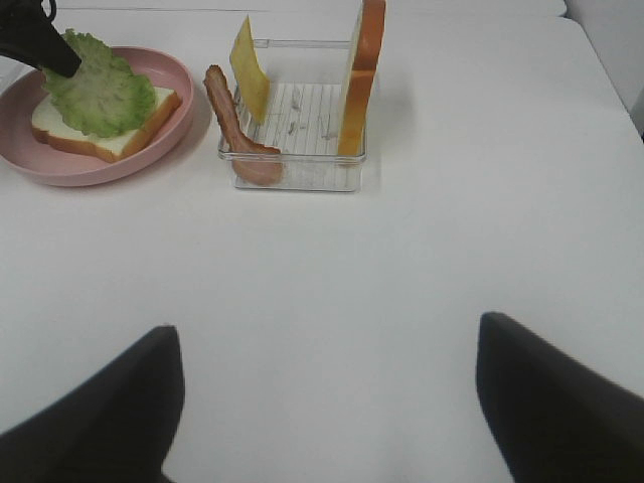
Out of pixel (173, 459) and pixel (93, 435), which one is the farther away? Answer in a sentence. Between pixel (173, 459) and pixel (93, 435), the greater distance from the camera belongs to pixel (173, 459).
Is pixel (3, 178) in front of pixel (119, 284), as seen from the camera? no
How far is pixel (600, 244) from me, looking through this camera (m)? Answer in a sentence. In camera coordinates, pixel (600, 244) has a depth of 0.431 metres.
